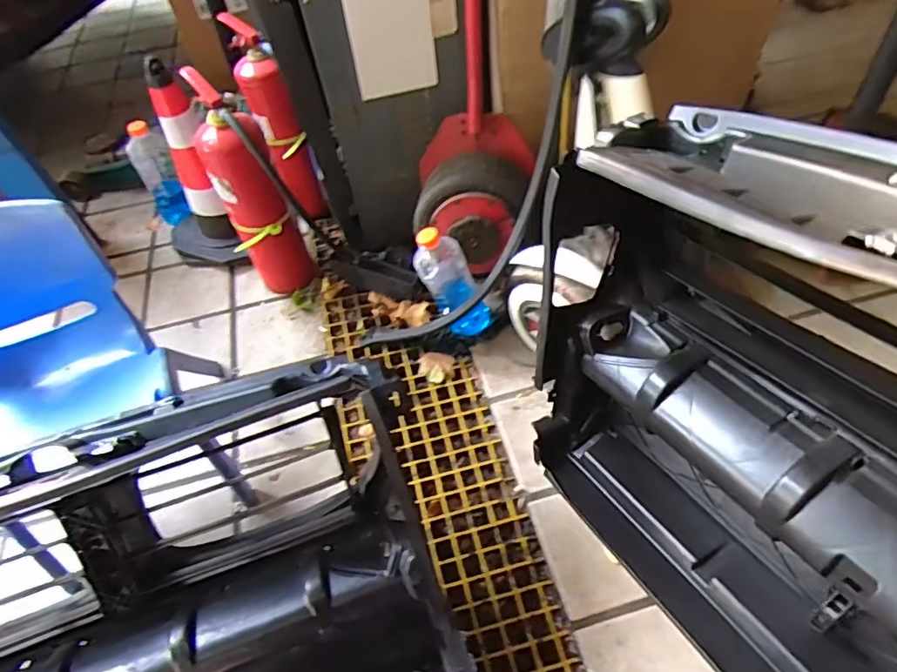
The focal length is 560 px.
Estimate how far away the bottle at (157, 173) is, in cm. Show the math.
Endpoints: (131, 121), (181, 221)
Physical size ≈ 28.0 cm
Size in pixels = √((181 − 131)² + (221 − 121)²) = 112 px
Distance from the camera = focal length × physical size / size in pixels = 560 × 28.0 / 112 = 140.0 cm
